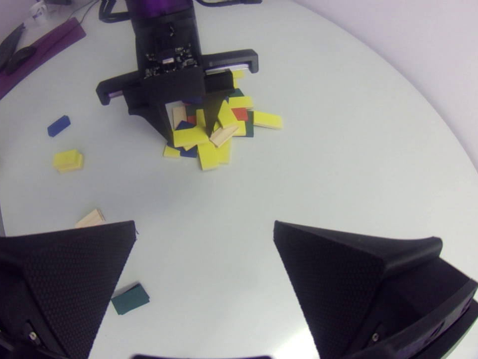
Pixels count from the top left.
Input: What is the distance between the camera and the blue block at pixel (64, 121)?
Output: ~33.1cm
